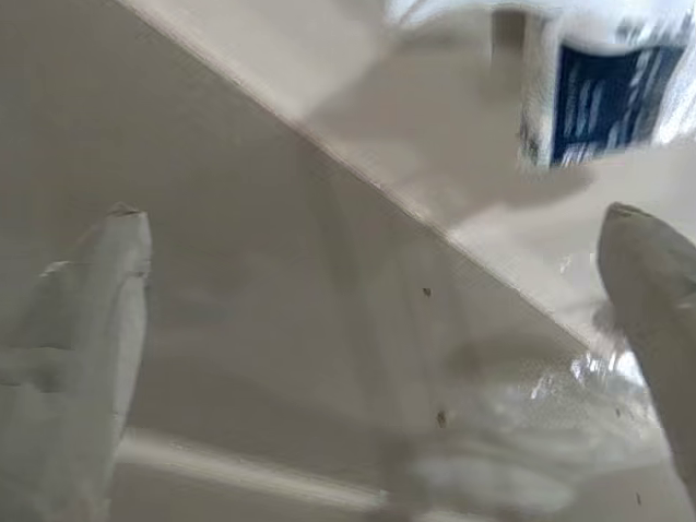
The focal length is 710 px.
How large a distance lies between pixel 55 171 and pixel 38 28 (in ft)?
0.157

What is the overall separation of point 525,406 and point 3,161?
306 mm

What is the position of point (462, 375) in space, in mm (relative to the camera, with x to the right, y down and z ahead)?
(55, 56, 351)

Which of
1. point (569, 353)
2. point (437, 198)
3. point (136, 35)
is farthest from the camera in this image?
point (569, 353)

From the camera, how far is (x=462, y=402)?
342 millimetres

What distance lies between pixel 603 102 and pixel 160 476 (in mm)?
184

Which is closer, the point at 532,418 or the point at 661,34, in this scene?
the point at 661,34

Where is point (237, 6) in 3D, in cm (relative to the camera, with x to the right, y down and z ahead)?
(-4.0, -9.2, 25.0)

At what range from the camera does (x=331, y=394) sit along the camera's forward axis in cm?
26.3

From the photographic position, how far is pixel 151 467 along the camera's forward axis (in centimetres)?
19.6

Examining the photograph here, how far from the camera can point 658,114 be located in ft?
0.819

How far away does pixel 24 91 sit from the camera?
19.7 cm

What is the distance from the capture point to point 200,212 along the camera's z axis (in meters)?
0.238

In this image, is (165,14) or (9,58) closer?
(9,58)

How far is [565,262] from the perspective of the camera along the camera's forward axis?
42.5 cm

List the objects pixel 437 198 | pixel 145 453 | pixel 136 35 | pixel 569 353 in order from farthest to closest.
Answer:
1. pixel 569 353
2. pixel 437 198
3. pixel 136 35
4. pixel 145 453

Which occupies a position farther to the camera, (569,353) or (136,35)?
(569,353)

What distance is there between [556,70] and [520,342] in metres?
0.222

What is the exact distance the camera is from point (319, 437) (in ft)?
0.825

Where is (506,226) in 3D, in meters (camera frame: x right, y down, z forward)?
(0.084, -0.019, 0.385)

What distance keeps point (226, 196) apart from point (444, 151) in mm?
119

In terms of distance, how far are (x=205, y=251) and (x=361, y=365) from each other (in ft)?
0.281

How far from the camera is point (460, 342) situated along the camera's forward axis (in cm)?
36.0
